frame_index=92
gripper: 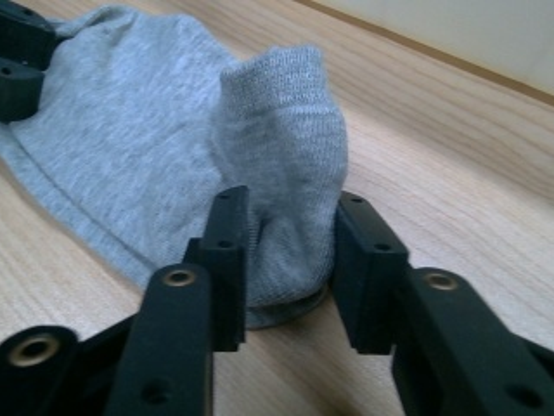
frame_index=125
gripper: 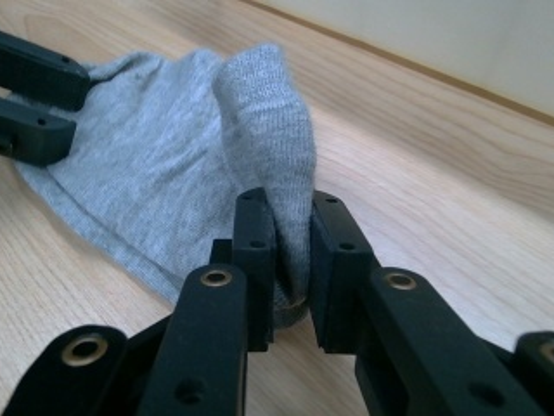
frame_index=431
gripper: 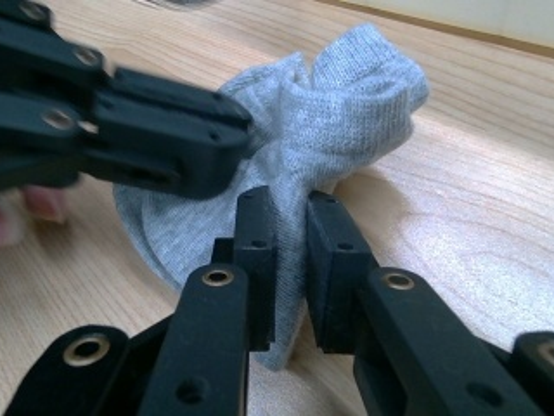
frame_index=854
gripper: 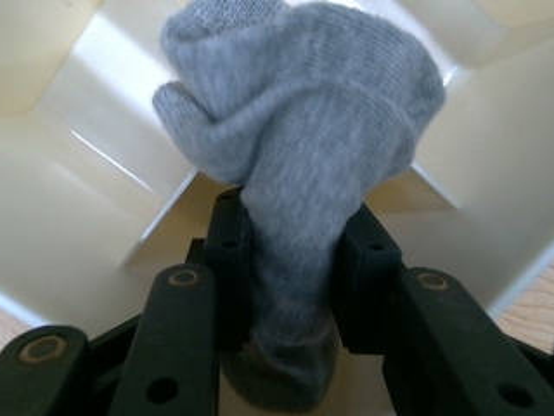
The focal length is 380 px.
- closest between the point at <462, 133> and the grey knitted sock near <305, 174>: The grey knitted sock near <305, 174>.
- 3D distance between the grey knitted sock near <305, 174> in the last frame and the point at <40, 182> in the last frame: 7.3 cm.
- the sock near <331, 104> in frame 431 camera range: 8.2 cm.
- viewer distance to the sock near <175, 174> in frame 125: 13.1 cm.
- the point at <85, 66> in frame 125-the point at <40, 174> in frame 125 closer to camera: The point at <40, 174> in frame 125.
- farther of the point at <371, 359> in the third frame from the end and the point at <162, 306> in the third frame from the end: The point at <162, 306> in the third frame from the end.
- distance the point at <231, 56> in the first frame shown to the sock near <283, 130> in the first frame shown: 7.2 cm.
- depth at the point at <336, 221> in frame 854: 8.3 cm.
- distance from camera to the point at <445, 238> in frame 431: 11.2 cm.
